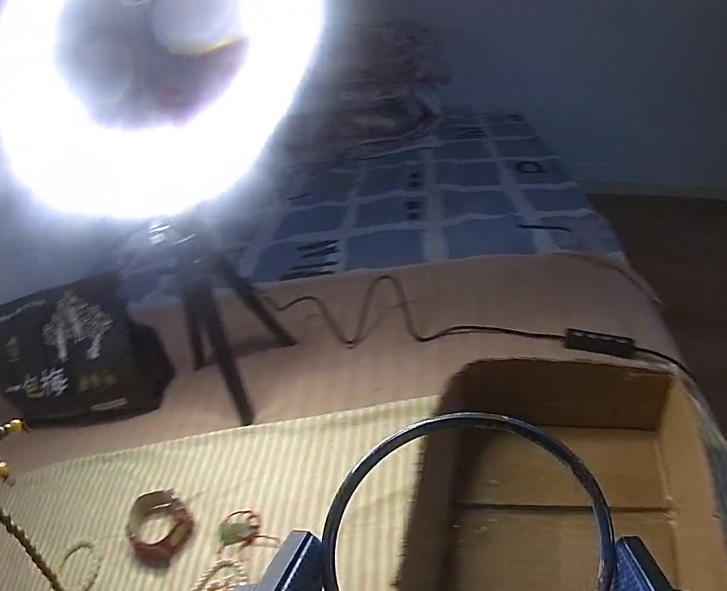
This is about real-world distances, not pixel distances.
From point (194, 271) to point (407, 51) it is 82 centimetres.
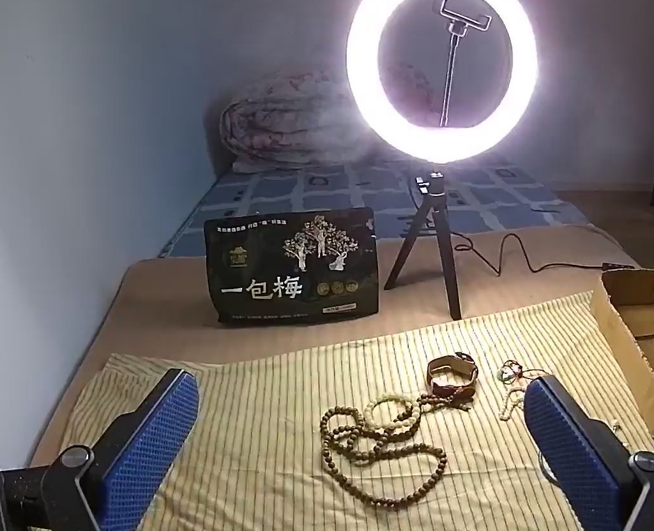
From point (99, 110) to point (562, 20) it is 195 centimetres.
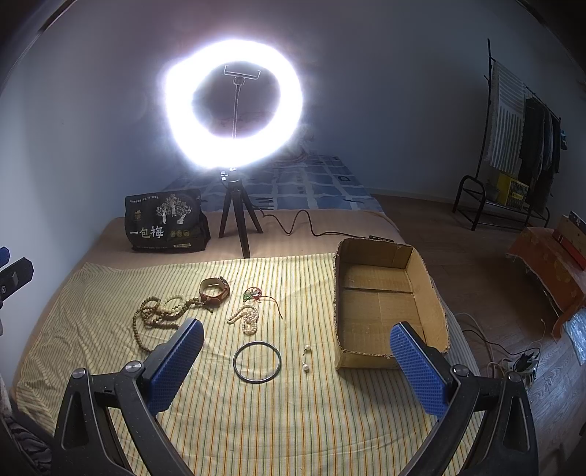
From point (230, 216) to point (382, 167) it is 150 centimetres.
